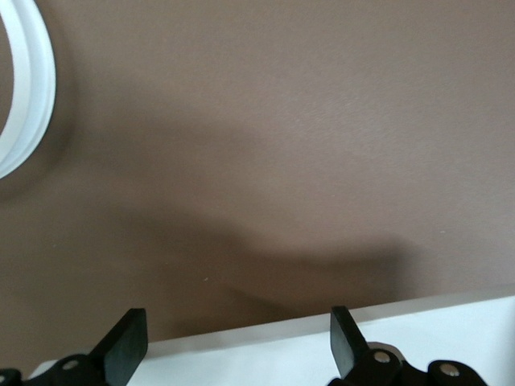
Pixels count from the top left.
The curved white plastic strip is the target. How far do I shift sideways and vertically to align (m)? Move 0.110 m to the left and 0.146 m up.
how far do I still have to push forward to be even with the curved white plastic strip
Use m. 0.009 m.
